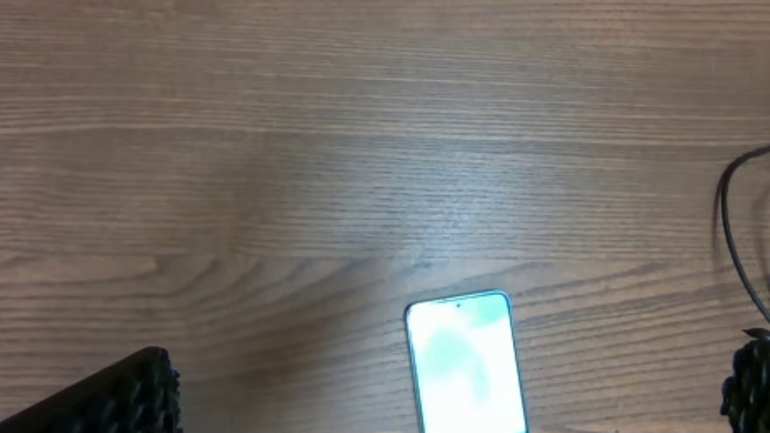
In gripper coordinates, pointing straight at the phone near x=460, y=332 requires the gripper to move down.
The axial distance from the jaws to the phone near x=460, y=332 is 23 cm.
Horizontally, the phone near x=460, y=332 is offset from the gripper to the right.
